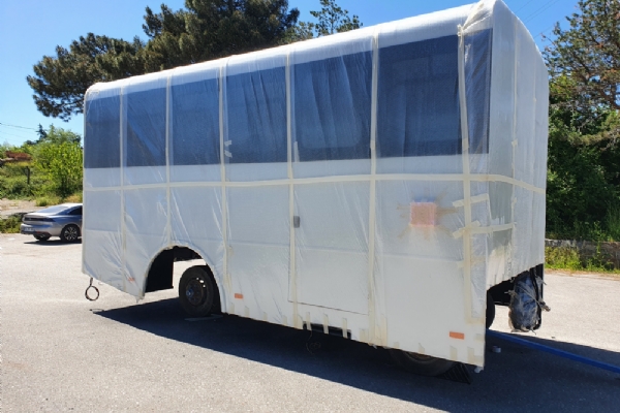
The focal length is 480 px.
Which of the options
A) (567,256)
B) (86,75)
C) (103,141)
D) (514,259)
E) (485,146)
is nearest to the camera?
(485,146)

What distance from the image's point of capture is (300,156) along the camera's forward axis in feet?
17.1

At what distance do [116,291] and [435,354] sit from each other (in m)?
6.85

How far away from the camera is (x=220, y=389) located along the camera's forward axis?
4.55 metres

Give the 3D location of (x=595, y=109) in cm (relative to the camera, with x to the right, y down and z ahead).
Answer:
(781, -264, 1316)

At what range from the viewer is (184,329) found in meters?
6.59

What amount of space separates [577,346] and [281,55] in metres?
5.07

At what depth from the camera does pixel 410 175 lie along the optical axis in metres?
4.46

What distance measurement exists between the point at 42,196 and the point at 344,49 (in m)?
31.5

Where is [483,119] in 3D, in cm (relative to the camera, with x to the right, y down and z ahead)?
(148, -75, 413)

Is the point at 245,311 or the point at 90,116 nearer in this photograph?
the point at 245,311

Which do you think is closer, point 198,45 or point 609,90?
point 609,90

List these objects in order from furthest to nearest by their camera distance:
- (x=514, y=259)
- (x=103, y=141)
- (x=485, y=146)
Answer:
1. (x=103, y=141)
2. (x=514, y=259)
3. (x=485, y=146)

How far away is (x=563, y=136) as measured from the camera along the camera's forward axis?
41.7 ft

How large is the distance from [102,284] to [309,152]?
6.53 metres

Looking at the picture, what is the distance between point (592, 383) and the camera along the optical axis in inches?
190

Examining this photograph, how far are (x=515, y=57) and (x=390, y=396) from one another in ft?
11.5

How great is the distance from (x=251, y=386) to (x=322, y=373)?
2.62 feet

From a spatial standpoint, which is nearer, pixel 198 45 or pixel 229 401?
pixel 229 401

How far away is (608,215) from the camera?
40.1ft

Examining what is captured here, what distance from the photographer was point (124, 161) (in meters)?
7.03

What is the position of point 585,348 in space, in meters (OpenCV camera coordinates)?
(3.40, 1.75, 5.95)

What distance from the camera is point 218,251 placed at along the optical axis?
19.5 ft
